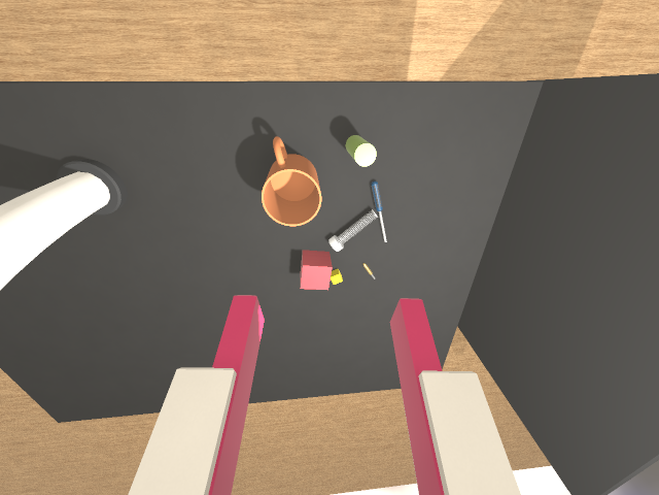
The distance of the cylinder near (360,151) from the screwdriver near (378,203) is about fourteen centimetres.
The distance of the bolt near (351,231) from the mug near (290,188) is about fourteen centimetres.
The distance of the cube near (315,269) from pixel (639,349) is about sixty-two centimetres.
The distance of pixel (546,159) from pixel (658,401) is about fifty-three centimetres.
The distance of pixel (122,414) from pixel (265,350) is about fifty centimetres.
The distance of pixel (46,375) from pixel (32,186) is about fifty-three centimetres.
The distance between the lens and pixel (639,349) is forty-eight centimetres.
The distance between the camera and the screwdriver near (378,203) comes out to forty-nine centimetres.
